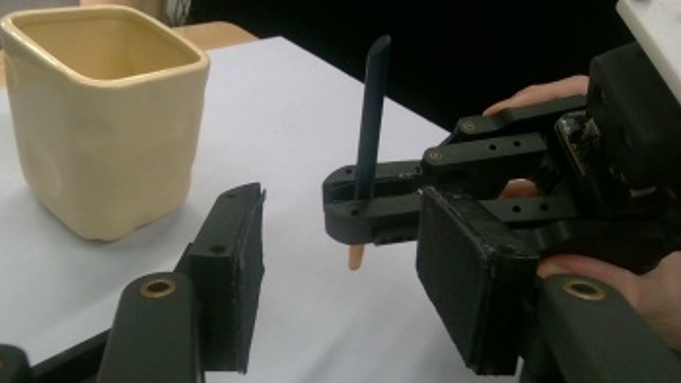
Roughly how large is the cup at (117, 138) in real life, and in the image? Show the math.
True size: about 13.2 cm
Edge pixels: (98, 6), (130, 229)
Size in pixels = sqrt((130 - 98)^2 + (229 - 6)^2) = 225 px
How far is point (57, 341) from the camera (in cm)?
21.1
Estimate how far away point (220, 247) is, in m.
0.080
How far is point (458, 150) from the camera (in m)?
0.188
